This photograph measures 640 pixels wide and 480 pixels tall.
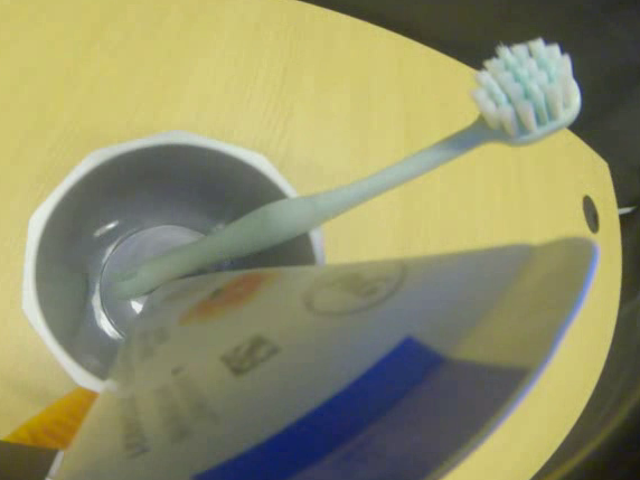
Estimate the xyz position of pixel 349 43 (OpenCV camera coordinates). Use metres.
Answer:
(0.050, -0.222, 0.326)

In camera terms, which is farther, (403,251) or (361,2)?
(361,2)

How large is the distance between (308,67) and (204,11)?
124mm

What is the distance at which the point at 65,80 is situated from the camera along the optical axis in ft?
0.67

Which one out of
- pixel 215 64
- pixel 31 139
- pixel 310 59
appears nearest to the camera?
pixel 31 139

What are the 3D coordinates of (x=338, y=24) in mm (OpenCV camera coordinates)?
(45, -257, 333)

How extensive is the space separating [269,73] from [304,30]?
3.63 inches

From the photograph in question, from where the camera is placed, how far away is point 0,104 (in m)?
0.18

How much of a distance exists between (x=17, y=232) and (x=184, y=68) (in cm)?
19.4

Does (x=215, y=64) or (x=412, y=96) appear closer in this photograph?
(x=215, y=64)

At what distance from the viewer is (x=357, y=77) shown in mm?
309

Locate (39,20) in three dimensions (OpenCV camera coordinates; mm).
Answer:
(-245, -245, 206)

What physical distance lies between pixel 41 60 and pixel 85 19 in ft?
0.24

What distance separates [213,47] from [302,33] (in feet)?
0.33

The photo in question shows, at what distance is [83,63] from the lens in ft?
0.70

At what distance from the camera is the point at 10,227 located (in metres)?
0.17

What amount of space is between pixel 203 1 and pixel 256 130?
193 mm

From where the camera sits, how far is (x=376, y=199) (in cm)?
27.2

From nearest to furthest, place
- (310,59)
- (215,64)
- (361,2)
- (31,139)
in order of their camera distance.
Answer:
(31,139)
(215,64)
(310,59)
(361,2)

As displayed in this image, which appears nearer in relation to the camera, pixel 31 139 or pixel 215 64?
pixel 31 139

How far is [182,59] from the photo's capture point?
24.7cm

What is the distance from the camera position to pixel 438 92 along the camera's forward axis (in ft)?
1.14

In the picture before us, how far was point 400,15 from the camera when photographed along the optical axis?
14.53 inches
